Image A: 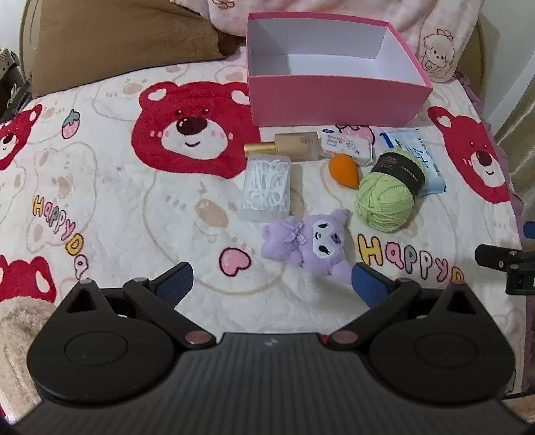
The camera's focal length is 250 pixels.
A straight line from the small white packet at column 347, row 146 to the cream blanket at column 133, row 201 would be thirty-three centimetres long.
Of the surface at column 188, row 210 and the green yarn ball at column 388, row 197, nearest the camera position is the green yarn ball at column 388, row 197.
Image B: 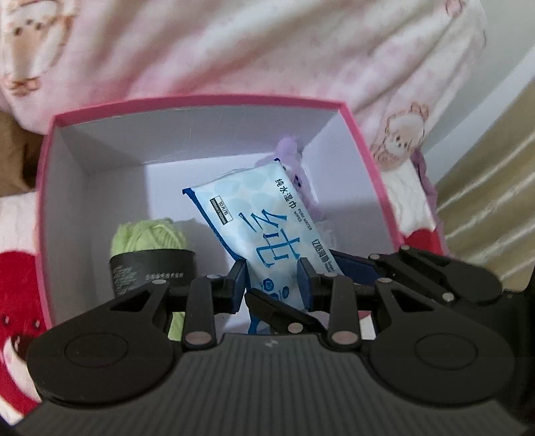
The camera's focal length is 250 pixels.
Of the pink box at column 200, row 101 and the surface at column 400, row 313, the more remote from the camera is the pink box at column 200, row 101.
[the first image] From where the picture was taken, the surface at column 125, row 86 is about forty-three centimetres away.
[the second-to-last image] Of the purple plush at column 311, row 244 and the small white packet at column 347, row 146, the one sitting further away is the small white packet.
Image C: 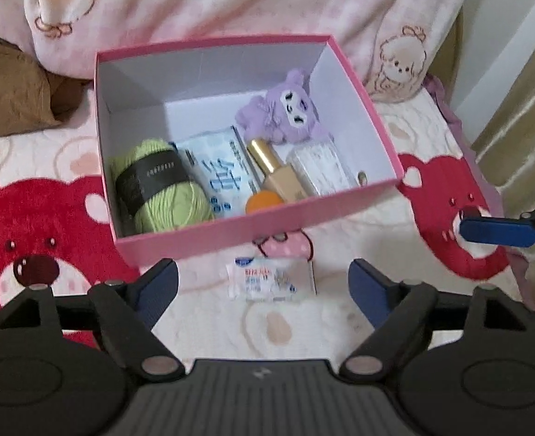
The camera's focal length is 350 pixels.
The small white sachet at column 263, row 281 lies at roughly thirty-five centimetres from the camera.
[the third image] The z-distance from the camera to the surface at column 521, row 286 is forty-four centimetres.
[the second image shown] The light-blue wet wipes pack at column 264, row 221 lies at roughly sixteen centimetres from the camera.
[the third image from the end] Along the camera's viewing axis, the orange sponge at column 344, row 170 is thirty-three centimetres out.
